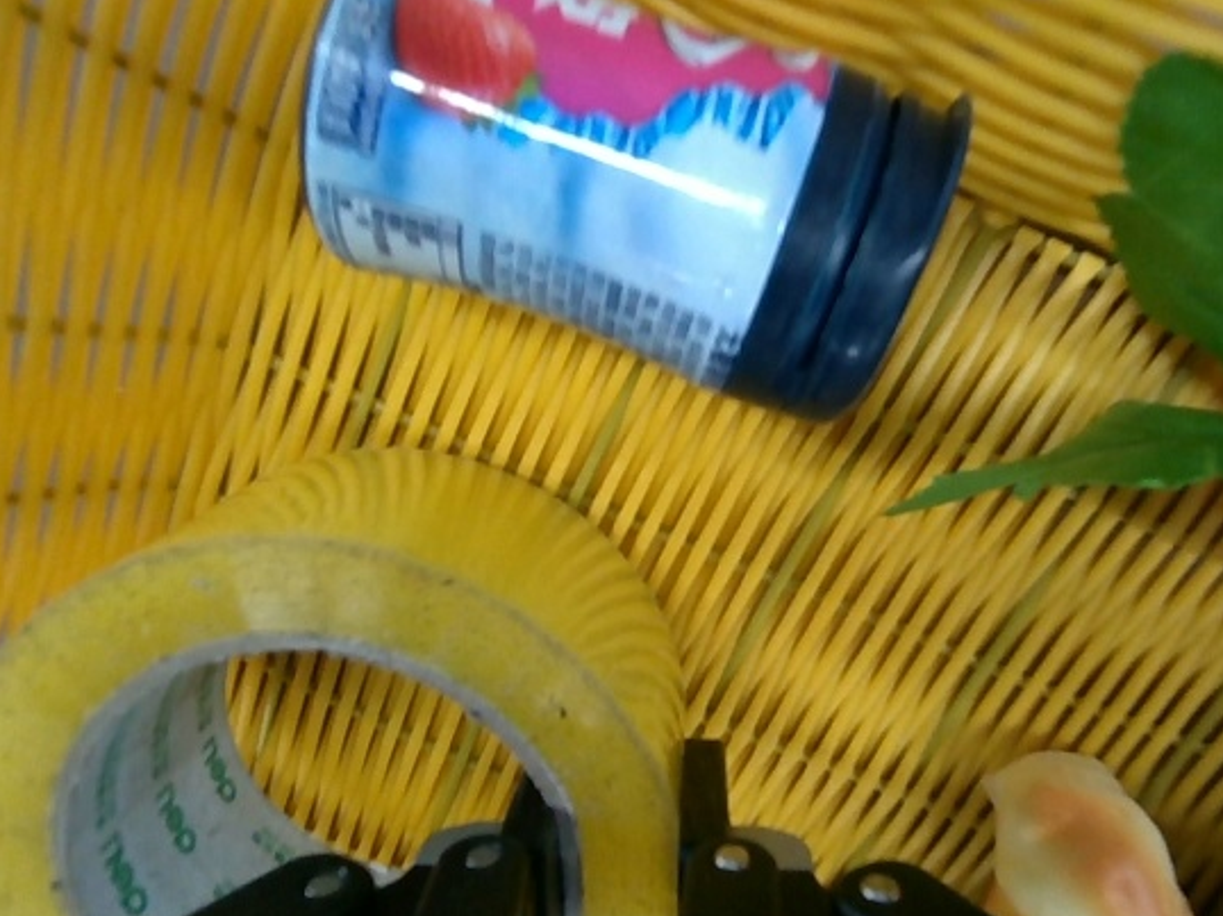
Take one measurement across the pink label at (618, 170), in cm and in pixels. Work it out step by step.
Actual size ≈ 5.8 cm
Opposite edges: (314, 62), (785, 230)
Size in the image = √((785 − 314)² + (230 − 62)²) = 500 px
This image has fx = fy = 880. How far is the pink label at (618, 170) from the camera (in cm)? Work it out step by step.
Distance = focal length × actual size / size in the image = 880 × 5.8 / 500 = 10.2 cm
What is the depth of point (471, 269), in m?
0.12
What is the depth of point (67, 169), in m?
0.13
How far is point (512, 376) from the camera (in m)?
0.16
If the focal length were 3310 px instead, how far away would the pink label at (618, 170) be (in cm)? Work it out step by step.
Distance = focal length × actual size / size in the image = 3310 × 5.8 / 500 = 38.4 cm
